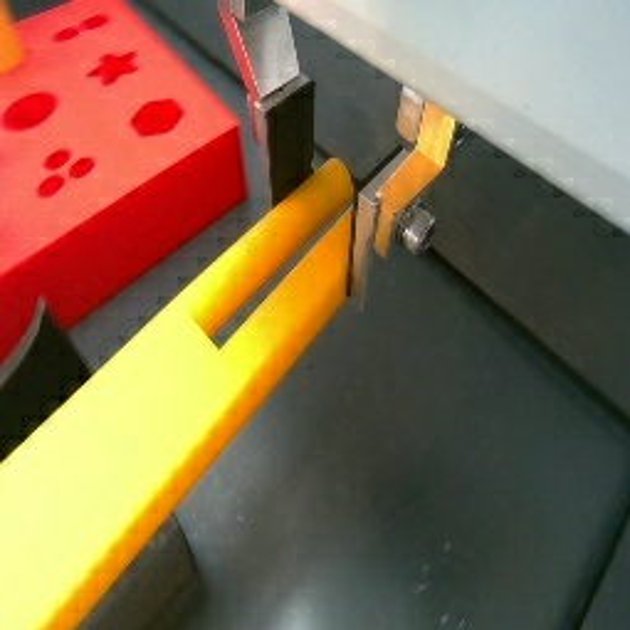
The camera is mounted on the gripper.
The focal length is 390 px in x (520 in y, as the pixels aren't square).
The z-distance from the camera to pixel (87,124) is 264 mm.
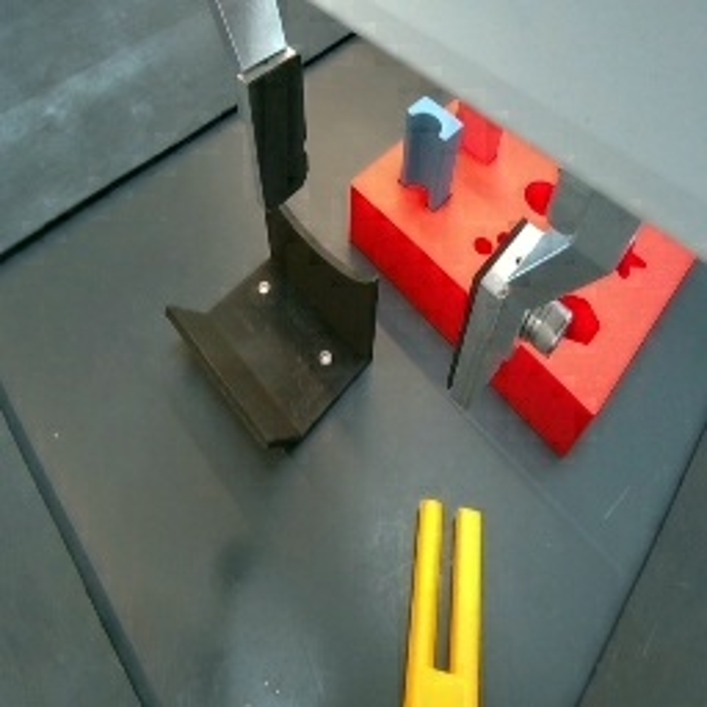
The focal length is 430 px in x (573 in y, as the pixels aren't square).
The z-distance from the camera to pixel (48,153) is 399 mm.
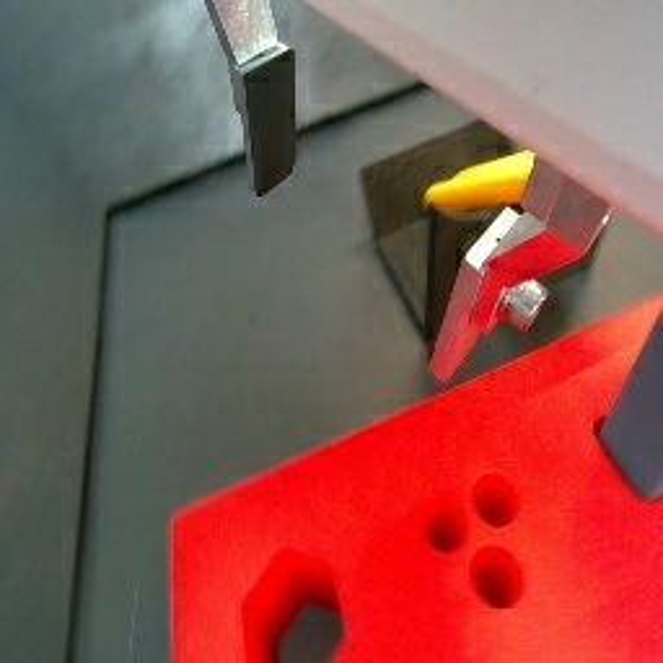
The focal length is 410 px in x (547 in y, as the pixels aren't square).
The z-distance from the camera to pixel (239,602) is 139 mm.
